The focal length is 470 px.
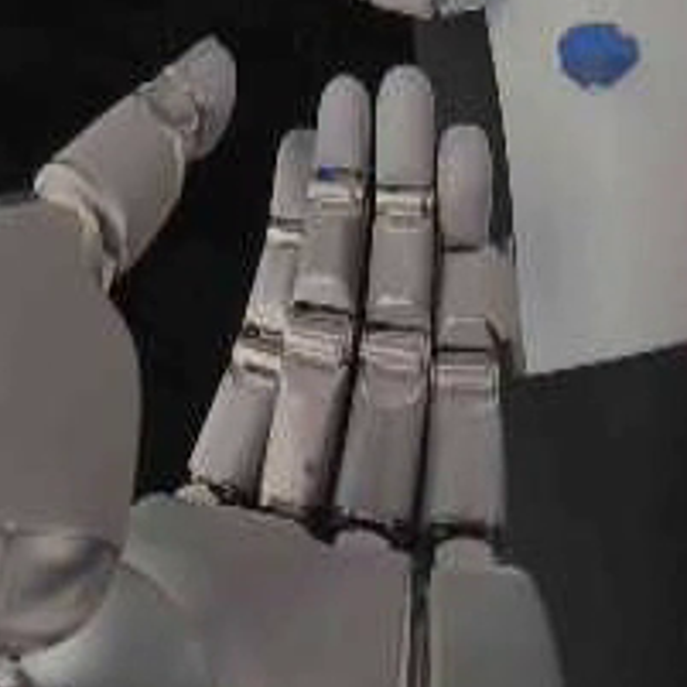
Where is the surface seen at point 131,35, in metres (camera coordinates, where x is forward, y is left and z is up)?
(0.655, 0.342, 0.422)

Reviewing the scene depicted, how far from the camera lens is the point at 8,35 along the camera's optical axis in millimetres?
615

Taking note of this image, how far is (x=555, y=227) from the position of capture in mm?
211

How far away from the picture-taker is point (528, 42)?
0.219 m

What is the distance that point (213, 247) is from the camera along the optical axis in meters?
0.619

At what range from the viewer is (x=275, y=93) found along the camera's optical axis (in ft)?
2.196

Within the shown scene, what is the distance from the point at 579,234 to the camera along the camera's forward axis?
0.195 meters

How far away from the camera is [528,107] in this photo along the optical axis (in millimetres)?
227

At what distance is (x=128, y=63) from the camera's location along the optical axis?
2.137 feet

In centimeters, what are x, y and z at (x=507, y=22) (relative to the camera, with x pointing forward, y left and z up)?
(23.4, -10.1, 13.3)

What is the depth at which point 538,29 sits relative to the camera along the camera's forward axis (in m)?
0.209

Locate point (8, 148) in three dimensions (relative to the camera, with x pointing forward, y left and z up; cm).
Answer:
(60.3, 55.1, 25.5)
